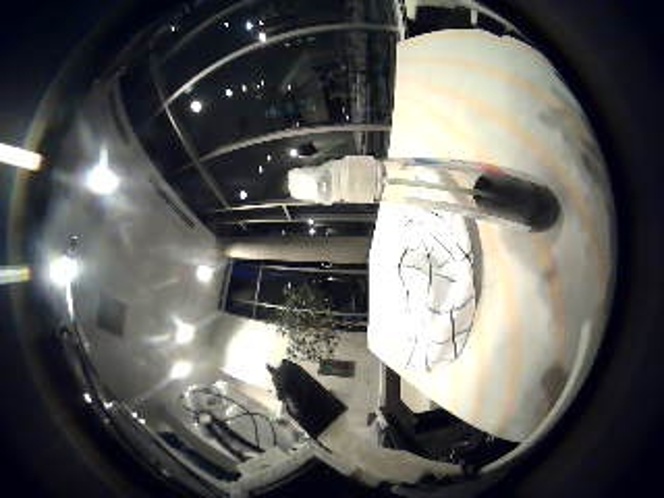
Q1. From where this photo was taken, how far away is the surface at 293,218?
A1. Looks like 9.6 ft.

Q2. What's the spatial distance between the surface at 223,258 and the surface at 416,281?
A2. My estimate is 15.7 ft.

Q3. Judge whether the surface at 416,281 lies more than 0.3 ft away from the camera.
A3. yep

